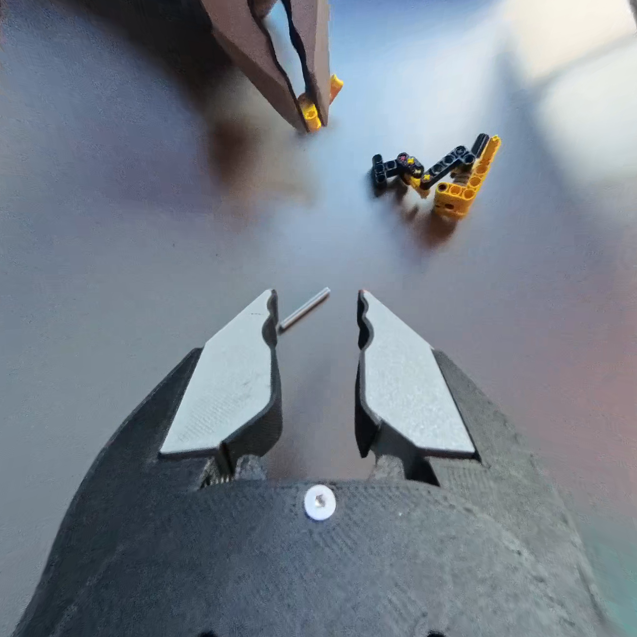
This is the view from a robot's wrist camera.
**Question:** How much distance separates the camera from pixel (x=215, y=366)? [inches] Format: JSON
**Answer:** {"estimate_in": 3.4}

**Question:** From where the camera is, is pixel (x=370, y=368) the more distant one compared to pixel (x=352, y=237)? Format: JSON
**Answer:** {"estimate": false}

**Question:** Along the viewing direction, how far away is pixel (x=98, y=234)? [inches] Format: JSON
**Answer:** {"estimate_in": 6.9}

